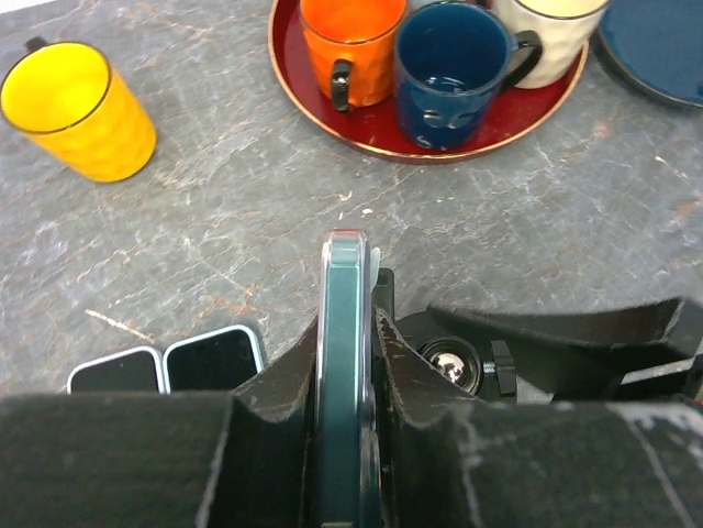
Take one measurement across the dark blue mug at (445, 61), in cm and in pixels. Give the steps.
Actual span ≈ 9.2 cm
Edges: (403, 24), (492, 103)
Apparent span = √((492 - 403)² + (103 - 24)²) = 119 px
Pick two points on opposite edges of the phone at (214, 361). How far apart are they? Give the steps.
Actual span ≈ 7.6 cm
Edges: (165, 374), (259, 350)
Apparent span = √((259 - 165)² + (374 - 350)²) = 97 px
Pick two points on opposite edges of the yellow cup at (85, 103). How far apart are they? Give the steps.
Actual span ≈ 8.3 cm
Edges: (52, 153), (111, 66)
Apparent span = √((111 - 52)² + (153 - 66)²) = 105 px
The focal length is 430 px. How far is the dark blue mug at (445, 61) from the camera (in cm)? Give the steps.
Distance from the camera = focal length × actual span / apparent span = 430 × 9.2 / 119 = 33.2 cm
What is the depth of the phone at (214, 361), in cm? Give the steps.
Distance from the camera = focal length × actual span / apparent span = 430 × 7.6 / 97 = 33.7 cm
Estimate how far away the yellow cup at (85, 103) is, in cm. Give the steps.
Distance from the camera = focal length × actual span / apparent span = 430 × 8.3 / 105 = 34.0 cm
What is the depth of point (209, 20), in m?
0.46
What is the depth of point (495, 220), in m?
0.37
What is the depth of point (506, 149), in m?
0.39
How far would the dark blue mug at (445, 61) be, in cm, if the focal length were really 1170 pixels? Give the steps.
Distance from the camera = focal length × actual span / apparent span = 1170 × 9.2 / 119 = 90.5 cm
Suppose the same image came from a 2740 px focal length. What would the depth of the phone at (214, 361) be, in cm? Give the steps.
Distance from the camera = focal length × actual span / apparent span = 2740 × 7.6 / 97 = 214.7 cm
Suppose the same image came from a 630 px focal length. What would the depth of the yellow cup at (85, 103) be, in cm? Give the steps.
Distance from the camera = focal length × actual span / apparent span = 630 × 8.3 / 105 = 49.8 cm
